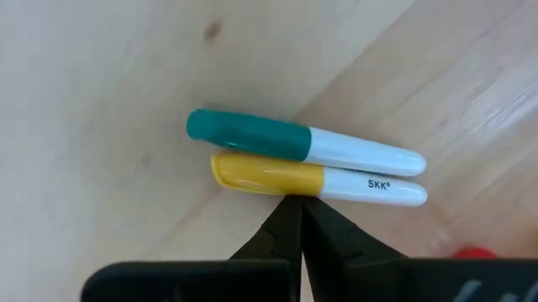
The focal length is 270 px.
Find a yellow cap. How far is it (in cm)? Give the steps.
Position in the image: (269, 174)
Endpoints: (212, 170), (323, 179)
Apparent span = √((323 − 212)² + (179 − 170)²) = 111 px
Physical span ≈ 3.8 cm
Distance = focal length × physical span ÷ apparent span = 270 × 3.8 ÷ 111 = 9.2 cm
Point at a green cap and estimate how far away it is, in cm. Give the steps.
Position in the image: (251, 132)
Endpoints: (188, 121), (309, 145)
Apparent span = √((309 − 188)² + (145 − 121)²) = 123 px
Physical span ≈ 3.9 cm
Distance = focal length × physical span ÷ apparent span = 270 × 3.9 ÷ 123 = 8.6 cm
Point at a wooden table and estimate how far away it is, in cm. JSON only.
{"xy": [100, 100], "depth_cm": 8.0}
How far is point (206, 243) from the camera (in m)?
0.109
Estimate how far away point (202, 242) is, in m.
0.108
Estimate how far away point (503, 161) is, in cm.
11.8
